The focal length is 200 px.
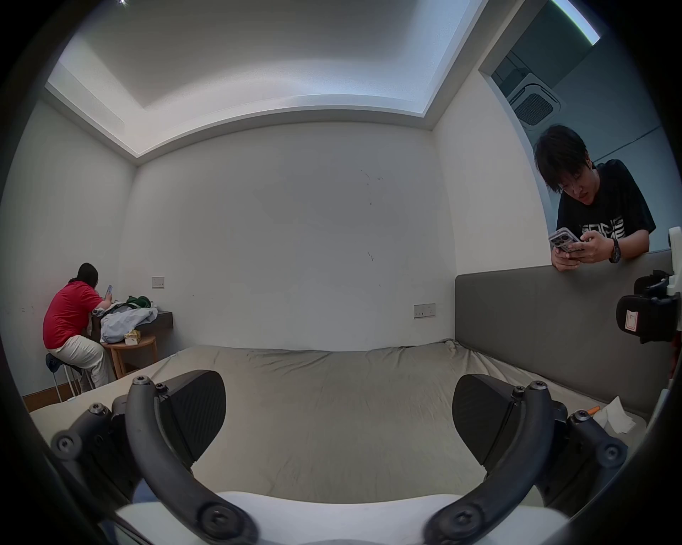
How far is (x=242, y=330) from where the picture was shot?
1315 mm

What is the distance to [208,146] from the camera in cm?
139.0

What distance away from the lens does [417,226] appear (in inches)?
55.86

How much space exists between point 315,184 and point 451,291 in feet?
4.288

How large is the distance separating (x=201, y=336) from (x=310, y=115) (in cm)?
202.1

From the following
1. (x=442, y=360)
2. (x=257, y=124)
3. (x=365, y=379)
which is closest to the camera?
(x=365, y=379)

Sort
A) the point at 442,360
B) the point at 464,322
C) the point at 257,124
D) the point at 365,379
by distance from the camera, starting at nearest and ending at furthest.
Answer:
1. the point at 365,379
2. the point at 442,360
3. the point at 464,322
4. the point at 257,124

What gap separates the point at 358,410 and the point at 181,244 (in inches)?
67.90

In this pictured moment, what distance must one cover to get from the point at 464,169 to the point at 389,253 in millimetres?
863

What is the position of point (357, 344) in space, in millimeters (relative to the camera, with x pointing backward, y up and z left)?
(-1346, -493, -109)

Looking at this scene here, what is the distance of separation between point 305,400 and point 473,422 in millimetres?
808

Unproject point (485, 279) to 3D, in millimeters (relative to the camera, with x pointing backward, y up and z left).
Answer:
(-1009, -34, -853)

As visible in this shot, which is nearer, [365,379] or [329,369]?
[365,379]

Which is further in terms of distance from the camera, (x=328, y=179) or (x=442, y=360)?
(x=328, y=179)

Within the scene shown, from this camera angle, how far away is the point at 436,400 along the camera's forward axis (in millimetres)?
629

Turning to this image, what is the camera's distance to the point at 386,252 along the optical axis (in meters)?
1.396

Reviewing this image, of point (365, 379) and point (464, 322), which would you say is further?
point (464, 322)

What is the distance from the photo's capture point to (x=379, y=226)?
1.406 metres

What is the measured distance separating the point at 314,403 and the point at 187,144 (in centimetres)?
241.2

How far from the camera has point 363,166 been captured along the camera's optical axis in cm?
143.3

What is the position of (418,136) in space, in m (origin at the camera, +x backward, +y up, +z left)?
(-1.481, 1.256, -0.699)

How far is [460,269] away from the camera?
4.483ft

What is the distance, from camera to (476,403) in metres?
0.065
